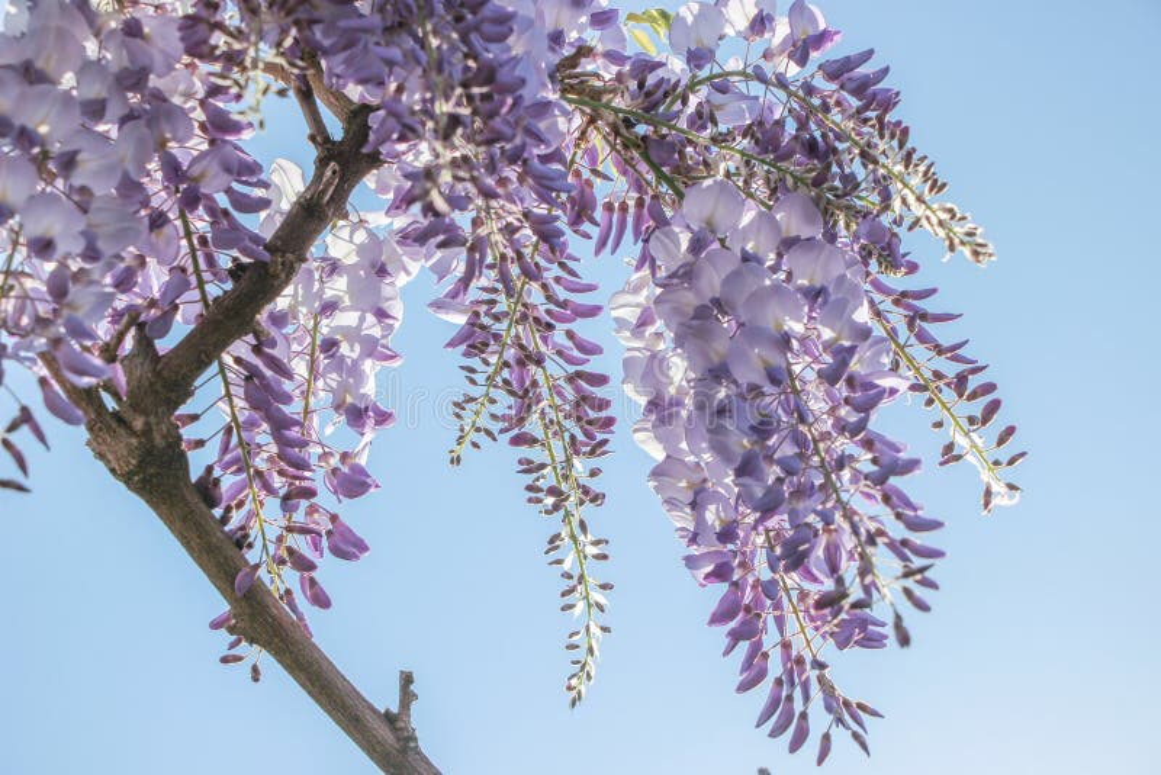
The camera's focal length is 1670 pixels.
Input: How far are the knot on branch at <405, 711> and the tree branch at <264, 275> from each other?
Options: 7 in | 15 in
Output: 7 in
Input: Next: overall length of the knot on branch at <405, 711>. Give it in inches. A rough figure will do.
Output: 1 in.
Input: Camera-to-knot on branch at <405, 711> range?
Options: 45 in | 25 in | 81 in | 14 in
Output: 25 in
Input: Guess how far the tree branch at <264, 275> is from the lens.
Options: 50 in | 23 in
Output: 23 in
